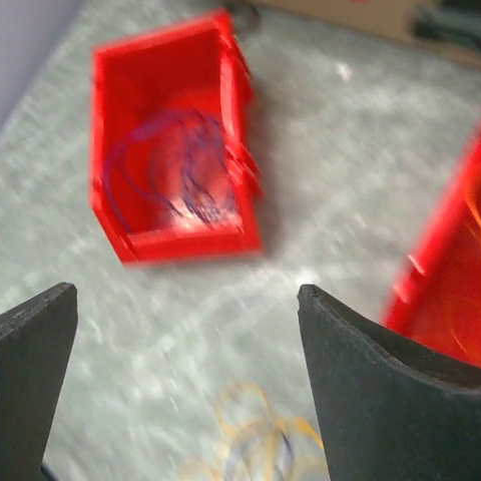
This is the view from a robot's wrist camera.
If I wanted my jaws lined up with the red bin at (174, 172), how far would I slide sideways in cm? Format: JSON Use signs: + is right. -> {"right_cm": -2.1}
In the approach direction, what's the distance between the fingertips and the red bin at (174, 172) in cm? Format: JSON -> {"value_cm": 22.5}
